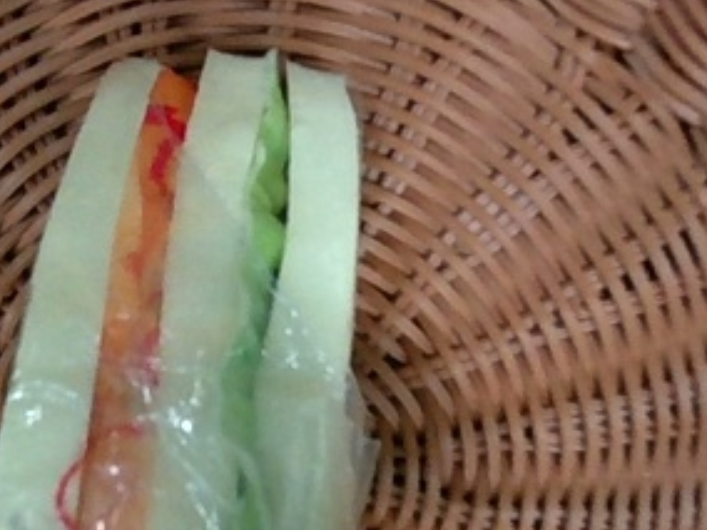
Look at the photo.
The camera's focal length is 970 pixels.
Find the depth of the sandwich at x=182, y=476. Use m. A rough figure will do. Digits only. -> 0.13
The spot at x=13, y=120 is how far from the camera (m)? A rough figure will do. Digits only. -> 0.20
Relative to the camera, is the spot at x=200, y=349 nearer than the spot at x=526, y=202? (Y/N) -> Y
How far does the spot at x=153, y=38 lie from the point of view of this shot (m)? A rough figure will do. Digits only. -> 0.19
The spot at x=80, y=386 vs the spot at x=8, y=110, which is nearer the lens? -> spot at x=80, y=386
